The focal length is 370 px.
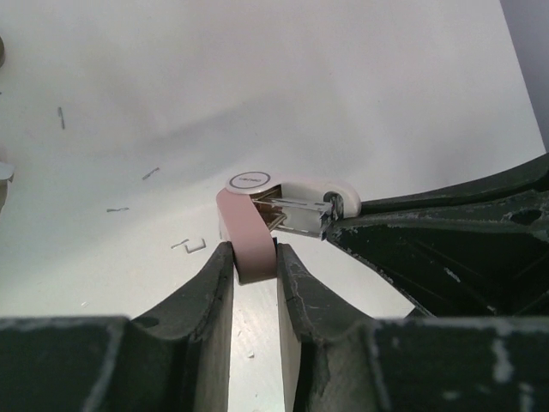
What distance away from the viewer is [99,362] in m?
0.030

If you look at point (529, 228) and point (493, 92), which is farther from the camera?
point (493, 92)

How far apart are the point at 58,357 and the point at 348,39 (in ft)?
1.155

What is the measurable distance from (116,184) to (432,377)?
21.6 cm

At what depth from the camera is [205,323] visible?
7.2 cm

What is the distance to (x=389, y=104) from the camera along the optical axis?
1.161 feet

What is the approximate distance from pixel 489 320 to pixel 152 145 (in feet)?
0.734

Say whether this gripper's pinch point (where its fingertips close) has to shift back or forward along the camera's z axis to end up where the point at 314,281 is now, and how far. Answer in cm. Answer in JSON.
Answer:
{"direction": "back", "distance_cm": 4.6}

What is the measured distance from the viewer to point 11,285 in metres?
0.184

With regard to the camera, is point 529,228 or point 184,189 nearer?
point 529,228

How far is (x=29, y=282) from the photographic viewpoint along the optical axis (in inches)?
7.42

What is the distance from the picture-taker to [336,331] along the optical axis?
68 mm

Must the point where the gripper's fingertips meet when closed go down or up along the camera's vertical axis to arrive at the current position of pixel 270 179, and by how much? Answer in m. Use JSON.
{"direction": "up", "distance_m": 0.031}

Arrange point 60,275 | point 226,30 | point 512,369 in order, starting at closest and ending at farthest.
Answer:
point 512,369 → point 60,275 → point 226,30

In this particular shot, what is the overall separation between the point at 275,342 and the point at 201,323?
0.210 meters

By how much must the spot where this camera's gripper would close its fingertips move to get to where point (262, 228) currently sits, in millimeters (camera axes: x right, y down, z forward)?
(3, -10, -4)

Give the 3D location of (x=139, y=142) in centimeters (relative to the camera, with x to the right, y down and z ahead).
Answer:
(-8.4, -4.0, 22.6)

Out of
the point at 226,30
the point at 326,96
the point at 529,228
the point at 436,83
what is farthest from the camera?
the point at 436,83

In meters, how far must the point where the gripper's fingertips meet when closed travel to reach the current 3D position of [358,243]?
0.054

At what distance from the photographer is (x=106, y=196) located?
213 mm

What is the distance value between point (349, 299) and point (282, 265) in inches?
8.27

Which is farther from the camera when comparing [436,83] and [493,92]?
[493,92]

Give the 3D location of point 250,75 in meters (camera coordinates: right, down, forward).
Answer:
(-0.018, -0.096, 0.273)

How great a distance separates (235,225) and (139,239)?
99mm

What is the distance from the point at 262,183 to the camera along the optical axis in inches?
7.16

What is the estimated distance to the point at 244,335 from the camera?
0.254 m

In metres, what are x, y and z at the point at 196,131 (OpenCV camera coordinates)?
(-0.053, -0.050, 0.247)
